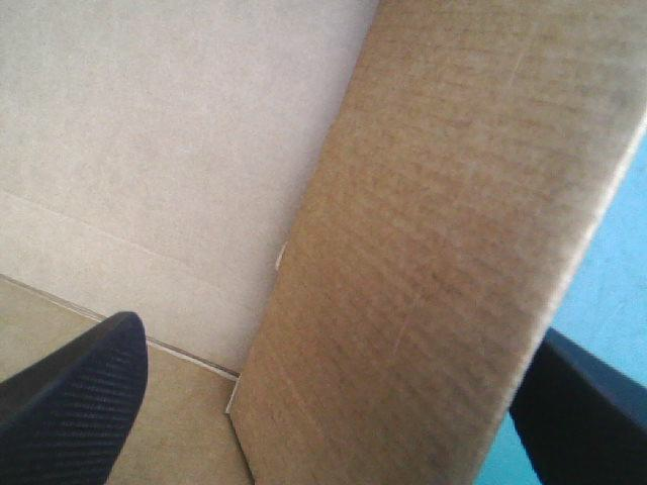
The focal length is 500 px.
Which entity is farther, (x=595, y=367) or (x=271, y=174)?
(x=271, y=174)

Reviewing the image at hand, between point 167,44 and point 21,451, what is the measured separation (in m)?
0.167

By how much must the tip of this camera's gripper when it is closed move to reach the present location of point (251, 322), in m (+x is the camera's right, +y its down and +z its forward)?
(-0.032, 0.012, 0.092)

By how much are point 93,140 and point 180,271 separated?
66 millimetres

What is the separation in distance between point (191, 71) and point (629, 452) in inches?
7.38

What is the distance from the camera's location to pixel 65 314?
8.70 inches

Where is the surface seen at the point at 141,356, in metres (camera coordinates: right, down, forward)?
(-0.042, 0.032, 0.118)

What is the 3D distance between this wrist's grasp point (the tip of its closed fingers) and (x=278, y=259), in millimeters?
87

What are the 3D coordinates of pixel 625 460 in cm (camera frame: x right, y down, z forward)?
(4.7, 3.8, 7.8)

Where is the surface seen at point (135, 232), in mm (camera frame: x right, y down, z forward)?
(-80, 6, 215)

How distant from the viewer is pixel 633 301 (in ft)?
0.644

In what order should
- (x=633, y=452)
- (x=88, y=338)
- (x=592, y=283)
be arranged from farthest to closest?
(x=592, y=283) → (x=88, y=338) → (x=633, y=452)

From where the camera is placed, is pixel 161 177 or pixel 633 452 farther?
pixel 161 177

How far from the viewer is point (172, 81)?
205 mm

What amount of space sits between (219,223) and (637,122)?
0.520 feet

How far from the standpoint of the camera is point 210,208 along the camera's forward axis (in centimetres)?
21.0

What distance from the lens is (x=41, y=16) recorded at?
0.207 m

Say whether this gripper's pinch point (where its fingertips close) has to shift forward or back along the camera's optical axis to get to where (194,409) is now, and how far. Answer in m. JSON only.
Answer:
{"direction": "forward", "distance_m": 0.072}

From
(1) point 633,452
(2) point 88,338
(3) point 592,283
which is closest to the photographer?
(1) point 633,452

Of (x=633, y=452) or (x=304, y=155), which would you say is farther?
(x=304, y=155)

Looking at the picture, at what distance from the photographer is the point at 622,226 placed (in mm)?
193

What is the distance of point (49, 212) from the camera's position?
21.9 cm

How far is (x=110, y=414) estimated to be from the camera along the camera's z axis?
0.104 m

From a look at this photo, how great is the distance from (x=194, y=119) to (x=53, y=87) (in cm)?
6.2

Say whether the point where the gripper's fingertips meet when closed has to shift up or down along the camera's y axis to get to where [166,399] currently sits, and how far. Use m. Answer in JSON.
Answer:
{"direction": "down", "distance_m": 0.038}

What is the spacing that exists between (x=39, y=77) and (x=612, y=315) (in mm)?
252

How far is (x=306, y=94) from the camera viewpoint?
7.86 inches
